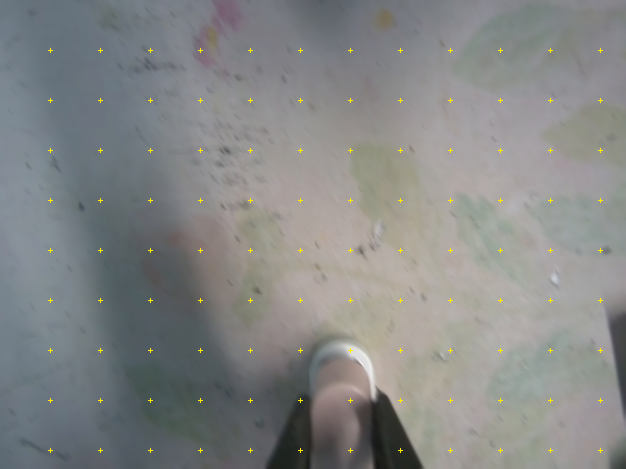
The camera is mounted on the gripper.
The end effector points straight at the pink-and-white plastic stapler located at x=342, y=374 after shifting 0.1 centimeters to the right and 0.9 centimeters up.
